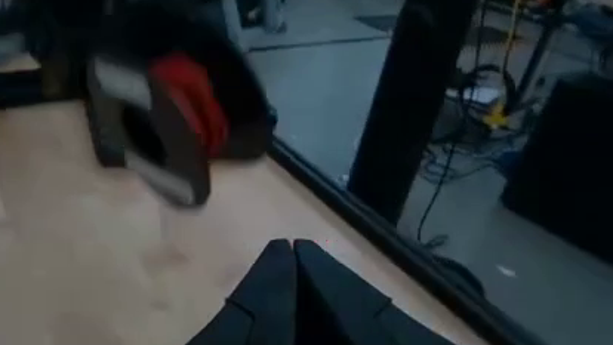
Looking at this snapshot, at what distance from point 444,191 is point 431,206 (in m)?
0.186

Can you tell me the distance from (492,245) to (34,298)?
183.7 cm

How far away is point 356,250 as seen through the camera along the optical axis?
480 mm

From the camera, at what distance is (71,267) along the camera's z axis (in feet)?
1.251

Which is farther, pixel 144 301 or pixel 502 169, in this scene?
pixel 502 169

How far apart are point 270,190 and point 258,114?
1.206 ft

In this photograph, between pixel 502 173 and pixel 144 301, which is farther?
pixel 502 173

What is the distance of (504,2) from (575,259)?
1.417 m

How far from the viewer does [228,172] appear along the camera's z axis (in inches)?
21.80

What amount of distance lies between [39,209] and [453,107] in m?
2.482

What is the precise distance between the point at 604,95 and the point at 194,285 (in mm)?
1865

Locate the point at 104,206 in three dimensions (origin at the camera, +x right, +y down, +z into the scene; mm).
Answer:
(-200, 34, 456)

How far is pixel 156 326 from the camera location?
35.3 cm

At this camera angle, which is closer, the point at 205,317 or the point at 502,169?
the point at 205,317

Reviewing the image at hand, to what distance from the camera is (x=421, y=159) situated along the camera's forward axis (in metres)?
1.113

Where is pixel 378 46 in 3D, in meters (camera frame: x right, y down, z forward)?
(0.551, -0.990, 3.893)

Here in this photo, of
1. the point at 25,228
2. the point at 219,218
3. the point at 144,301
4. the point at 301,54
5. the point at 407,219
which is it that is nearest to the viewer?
the point at 144,301

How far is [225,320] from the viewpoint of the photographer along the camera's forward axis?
0.217ft

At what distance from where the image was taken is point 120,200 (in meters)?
0.468

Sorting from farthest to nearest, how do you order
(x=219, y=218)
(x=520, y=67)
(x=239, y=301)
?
1. (x=520, y=67)
2. (x=219, y=218)
3. (x=239, y=301)

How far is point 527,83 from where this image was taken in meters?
2.676

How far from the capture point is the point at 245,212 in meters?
0.496

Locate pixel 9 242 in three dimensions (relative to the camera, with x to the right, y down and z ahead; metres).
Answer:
(-0.259, 0.061, 0.389)
